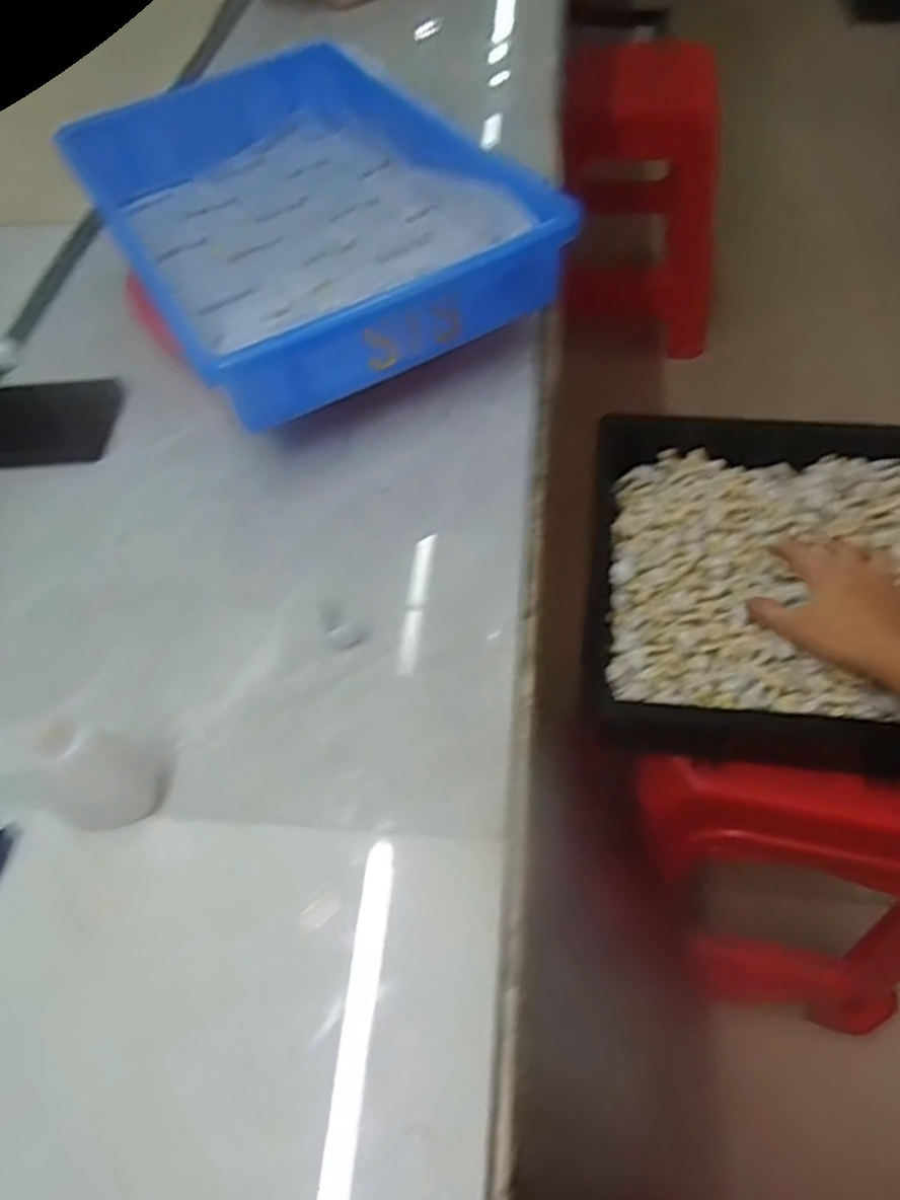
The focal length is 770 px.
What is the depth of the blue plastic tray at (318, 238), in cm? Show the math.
Edges: (194, 371), (576, 202)
Real span ≈ 29.9 cm
Span in the image = √((576 - 194)² + (371 - 202)²) = 418 px
Distance from the camera = focal length · real span / span in the image = 770 · 29.9 / 418 = 55.1 cm
